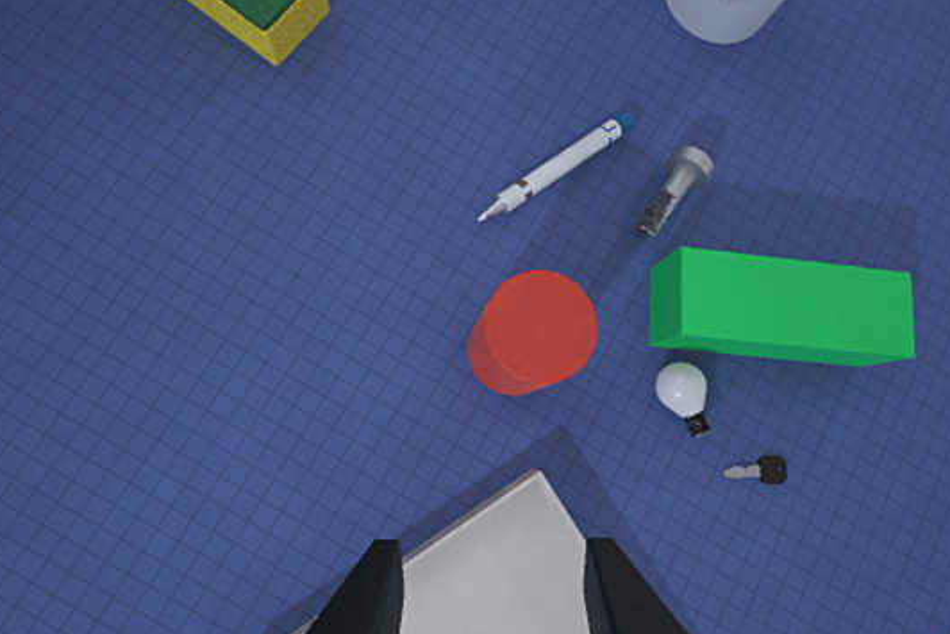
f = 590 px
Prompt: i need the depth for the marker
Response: The image puts the marker at a depth of 39.1 cm.

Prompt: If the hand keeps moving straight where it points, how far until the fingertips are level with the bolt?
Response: The forward distance from the fingertips along the approach axis to the bolt is 31.0 cm.

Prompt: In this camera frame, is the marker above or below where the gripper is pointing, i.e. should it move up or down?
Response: Aiming the end effector at the marker requires, in the camera image, a move up.

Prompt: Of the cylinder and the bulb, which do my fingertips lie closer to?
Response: Comparing distances from the fingertips to the cylinder and to the bulb, the shorter one belongs to the cylinder.

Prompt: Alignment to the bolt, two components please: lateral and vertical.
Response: Aiming the tool tip at the bolt without moving forward requires 12.9 cm to the right and 1.7 cm up.

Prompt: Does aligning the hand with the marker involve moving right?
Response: Yes

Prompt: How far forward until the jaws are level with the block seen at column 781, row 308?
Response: Measured along the approach axis, the fingertips are short of the block seen at column 781, row 308 by 24.1 cm.

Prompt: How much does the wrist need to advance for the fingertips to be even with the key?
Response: Measured along the approach axis, the fingertips are short of the key by 21.9 cm.

